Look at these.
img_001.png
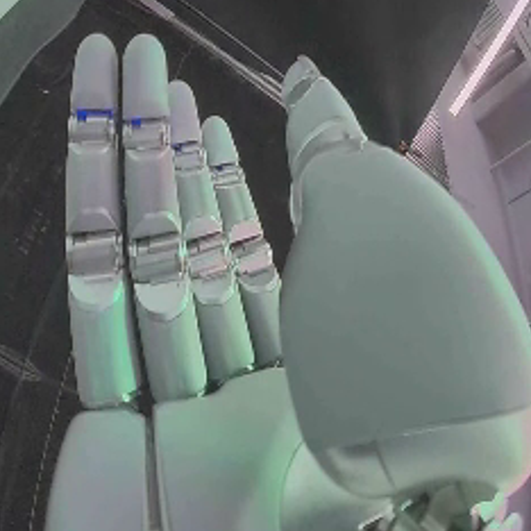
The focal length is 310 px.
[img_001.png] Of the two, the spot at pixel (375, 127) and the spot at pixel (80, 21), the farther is the spot at pixel (375, 127).
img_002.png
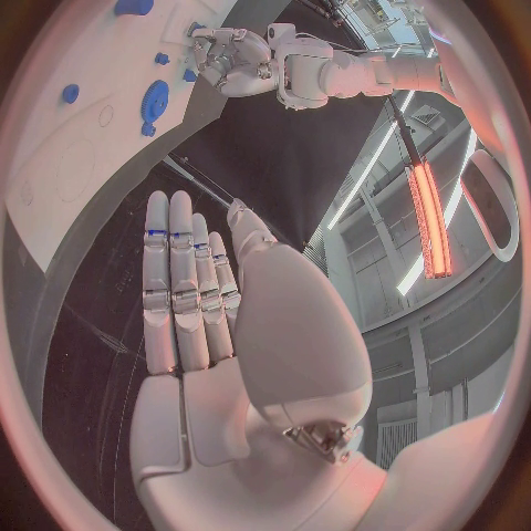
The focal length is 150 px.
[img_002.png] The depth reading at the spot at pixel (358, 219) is 2602 millimeters.
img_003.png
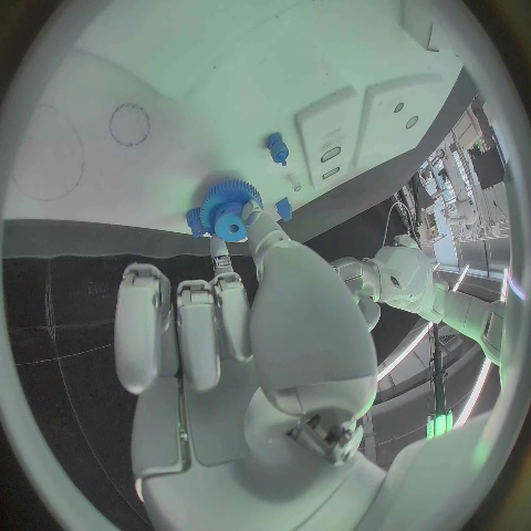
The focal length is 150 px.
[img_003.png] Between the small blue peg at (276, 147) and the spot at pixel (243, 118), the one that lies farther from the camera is the small blue peg at (276, 147).
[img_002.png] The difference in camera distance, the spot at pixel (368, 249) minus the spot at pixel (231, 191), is 1180 millimeters.
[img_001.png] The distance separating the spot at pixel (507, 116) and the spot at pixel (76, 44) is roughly 3203 millimeters.
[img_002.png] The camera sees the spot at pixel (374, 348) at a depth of 1562 millimeters.
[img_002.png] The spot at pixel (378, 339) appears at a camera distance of 1515 millimeters.
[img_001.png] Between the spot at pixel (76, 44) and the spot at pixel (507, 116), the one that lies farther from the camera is the spot at pixel (507, 116).
